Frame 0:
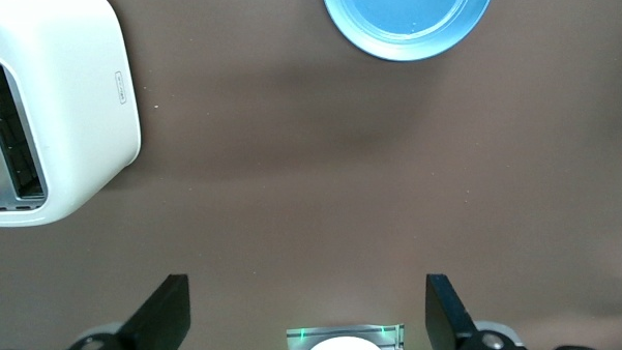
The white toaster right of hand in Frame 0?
Nope.
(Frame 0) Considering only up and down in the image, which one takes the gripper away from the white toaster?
Down.
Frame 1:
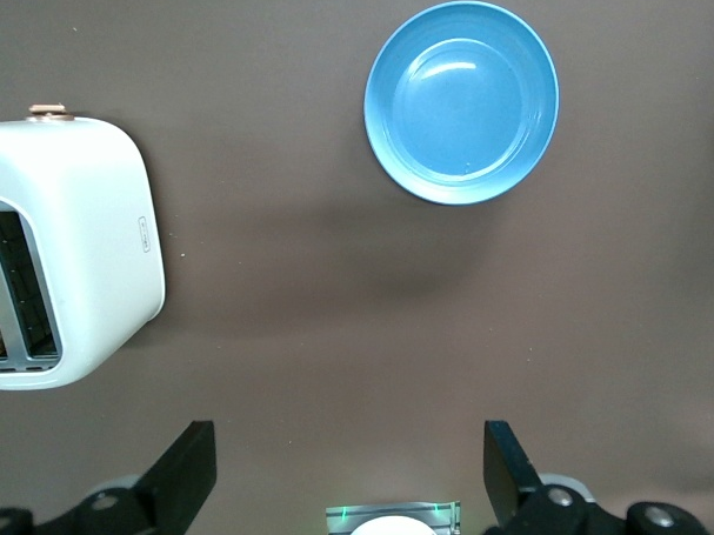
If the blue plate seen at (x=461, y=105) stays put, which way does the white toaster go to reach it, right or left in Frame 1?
Right.
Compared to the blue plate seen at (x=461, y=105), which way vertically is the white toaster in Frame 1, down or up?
Down.
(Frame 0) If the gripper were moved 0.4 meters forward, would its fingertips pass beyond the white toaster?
Yep.
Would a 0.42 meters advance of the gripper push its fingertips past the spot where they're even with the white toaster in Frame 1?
Yep.
